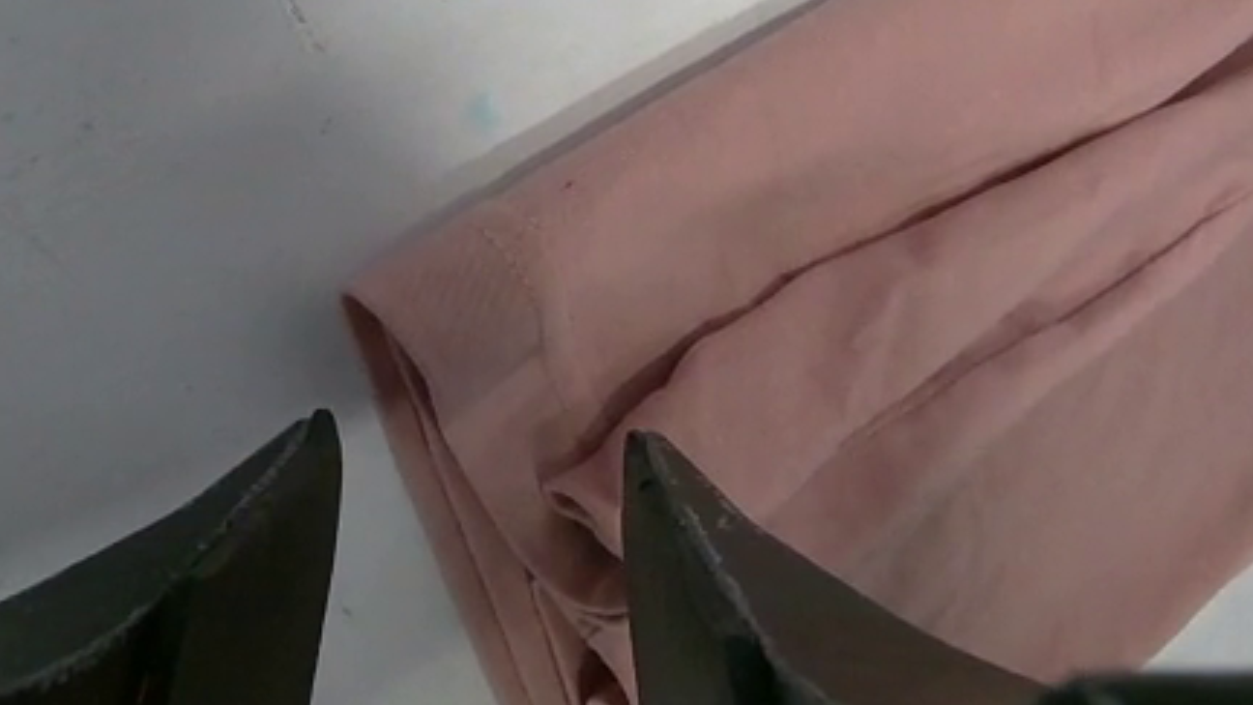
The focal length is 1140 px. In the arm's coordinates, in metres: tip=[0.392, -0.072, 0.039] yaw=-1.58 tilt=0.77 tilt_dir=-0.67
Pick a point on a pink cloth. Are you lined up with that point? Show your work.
Pink cloth: pixel (1034, 268)
Going straight down, the gripper lands at: (401, 393)
Error right in the picture ≈ 0.132 m
Error up in the picture ≈ 0.006 m
Picture right, in the arm's axes = (cos(yaw), sin(yaw)) = (cos(-1.58), sin(-1.58)) = (-0.009, -1.000)
Picture up, in the arm's axes = (-sin(yaw), cos(yaw)) = (1.000, -0.009)
Move = error right × picture right + error up × picture up = 0.132 × (-0.009, -1.000) + 0.006 × (1.000, -0.009) = (0.005, -0.132) m
Goal = tip + move = (0.392, -0.072) + (0.005, -0.132) = (0.397, -0.204) m
Distance to move = √(0.005² + (-0.132)²) = 0.132 m
Lined up (within 0.02 m)? 0.132 ≥ 0.02, so no
